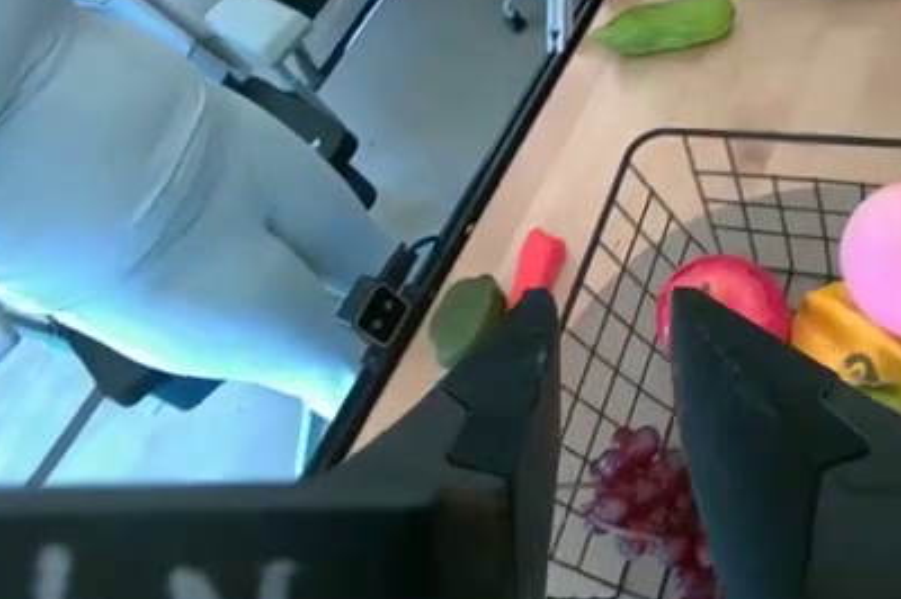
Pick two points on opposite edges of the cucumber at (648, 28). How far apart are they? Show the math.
Real size ~ 13.4 cm
Opposite edges: (593, 40), (732, 12)
Size in pixels = sqrt((732 - 593)**2 + (40 - 12)**2) = 142 px
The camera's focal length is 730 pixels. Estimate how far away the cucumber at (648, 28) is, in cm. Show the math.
Depth = focal length * real size / size in pixels = 730 * 13.4 / 142 = 68.9 cm
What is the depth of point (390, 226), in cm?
203.7
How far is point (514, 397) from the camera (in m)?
0.072
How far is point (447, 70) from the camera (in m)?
2.339
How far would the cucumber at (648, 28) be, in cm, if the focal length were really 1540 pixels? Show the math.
Depth = focal length * real size / size in pixels = 1540 * 13.4 / 142 = 145.3 cm
